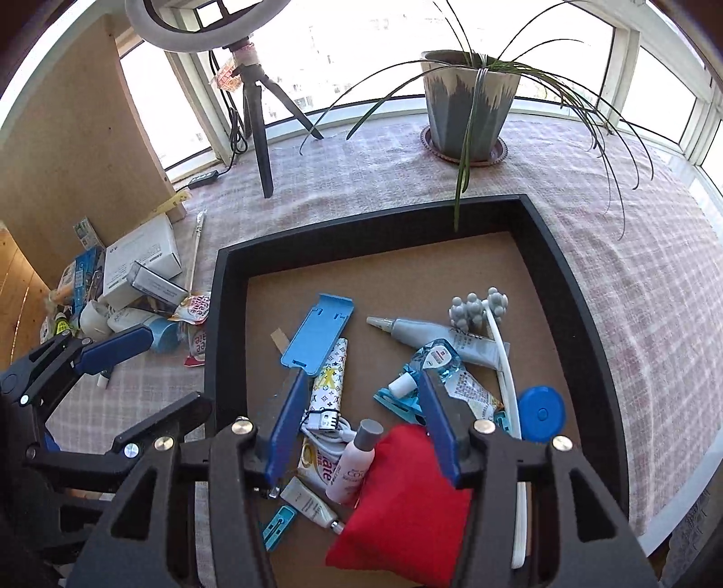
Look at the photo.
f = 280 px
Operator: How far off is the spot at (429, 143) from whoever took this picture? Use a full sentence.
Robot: The camera sees the spot at (429, 143) at a depth of 35.2 cm.
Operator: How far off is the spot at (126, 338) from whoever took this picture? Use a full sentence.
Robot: The distance between the lens and the spot at (126, 338) is 12.5 cm.
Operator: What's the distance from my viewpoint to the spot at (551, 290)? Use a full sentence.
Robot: The depth at the spot at (551, 290) is 20.9 cm.
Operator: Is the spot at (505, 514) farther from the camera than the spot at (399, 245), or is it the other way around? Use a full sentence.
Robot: Checking the spot at (505, 514) against the spot at (399, 245), the farther from the camera turns out to be the spot at (399, 245).
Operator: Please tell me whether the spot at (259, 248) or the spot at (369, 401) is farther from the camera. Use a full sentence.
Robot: Depth comparison of the spot at (259, 248) and the spot at (369, 401): the farther is the spot at (259, 248).
